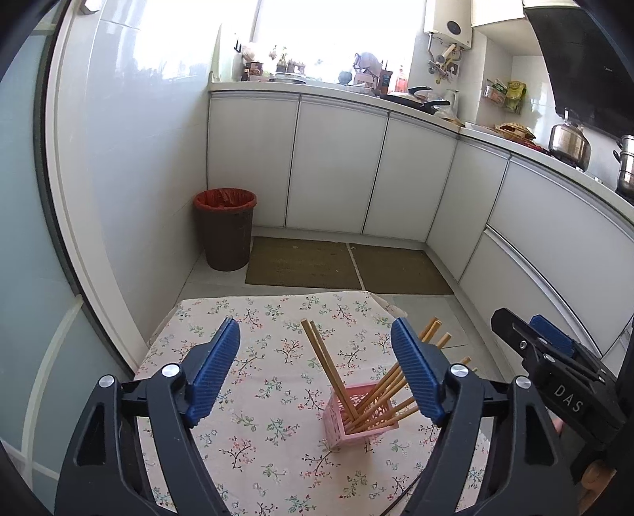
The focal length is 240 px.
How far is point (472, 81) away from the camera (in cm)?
105.2

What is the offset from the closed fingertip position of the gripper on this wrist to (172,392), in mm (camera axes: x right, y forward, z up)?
(-48, -68, -10)

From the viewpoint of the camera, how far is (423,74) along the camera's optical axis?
1213 mm

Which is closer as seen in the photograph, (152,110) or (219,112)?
(152,110)

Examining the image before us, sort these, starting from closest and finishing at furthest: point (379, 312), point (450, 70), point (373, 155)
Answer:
1. point (379, 312)
2. point (373, 155)
3. point (450, 70)

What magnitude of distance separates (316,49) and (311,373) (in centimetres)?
177.3

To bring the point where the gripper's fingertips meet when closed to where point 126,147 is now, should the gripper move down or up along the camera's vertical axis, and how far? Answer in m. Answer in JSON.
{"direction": "up", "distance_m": 0.297}

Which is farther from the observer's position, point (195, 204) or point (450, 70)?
point (450, 70)

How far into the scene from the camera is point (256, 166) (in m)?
1.033

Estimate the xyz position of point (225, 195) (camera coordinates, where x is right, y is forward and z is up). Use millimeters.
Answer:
(-414, 1024, 290)

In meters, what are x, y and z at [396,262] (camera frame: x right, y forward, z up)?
(0.429, 1.270, -0.016)

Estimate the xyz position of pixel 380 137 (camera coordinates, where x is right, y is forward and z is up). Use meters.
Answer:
(0.289, 0.994, 0.559)

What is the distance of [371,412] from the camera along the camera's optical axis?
0.279m

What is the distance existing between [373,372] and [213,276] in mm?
787

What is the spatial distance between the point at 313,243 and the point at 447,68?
5.244 feet

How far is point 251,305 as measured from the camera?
0.514m

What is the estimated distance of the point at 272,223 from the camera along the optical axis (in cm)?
121.8

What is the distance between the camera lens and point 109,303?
0.283m

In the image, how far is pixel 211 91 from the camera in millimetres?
800

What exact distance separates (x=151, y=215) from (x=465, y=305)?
1.305 meters

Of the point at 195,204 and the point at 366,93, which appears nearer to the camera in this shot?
the point at 195,204

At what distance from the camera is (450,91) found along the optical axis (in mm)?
1183

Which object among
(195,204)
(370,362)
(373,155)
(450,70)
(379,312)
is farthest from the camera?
(450,70)

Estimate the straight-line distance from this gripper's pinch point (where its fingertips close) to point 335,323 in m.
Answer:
0.396

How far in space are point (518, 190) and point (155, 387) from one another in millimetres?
1046

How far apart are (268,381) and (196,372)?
355 millimetres

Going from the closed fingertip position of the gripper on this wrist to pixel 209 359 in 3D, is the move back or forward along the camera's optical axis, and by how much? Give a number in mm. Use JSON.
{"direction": "back", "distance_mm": 48}
